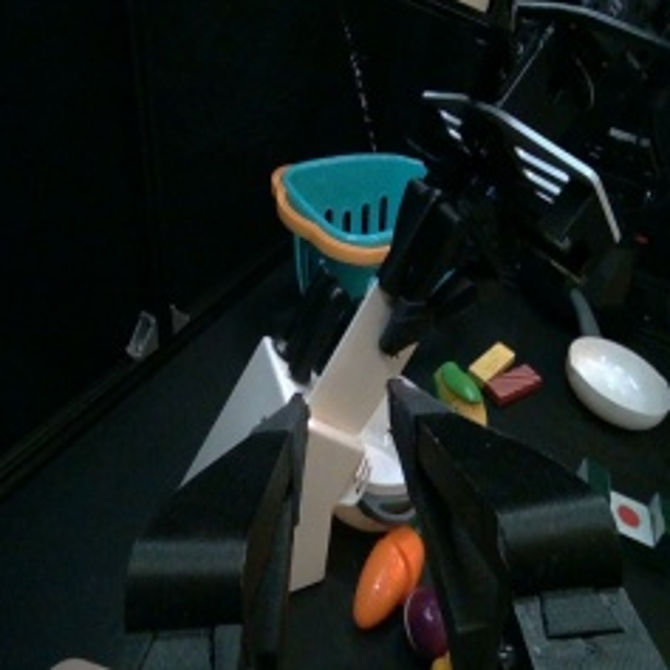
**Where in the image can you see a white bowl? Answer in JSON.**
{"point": [623, 391]}

